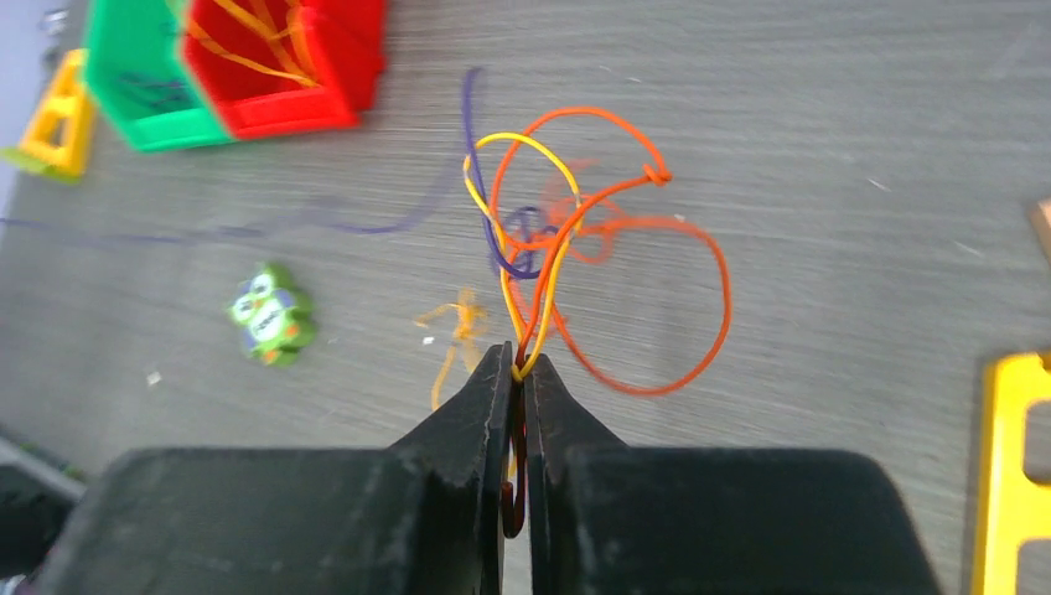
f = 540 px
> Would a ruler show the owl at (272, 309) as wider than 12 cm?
no
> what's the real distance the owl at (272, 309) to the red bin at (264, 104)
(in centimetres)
14.6
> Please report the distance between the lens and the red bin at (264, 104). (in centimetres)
38.0
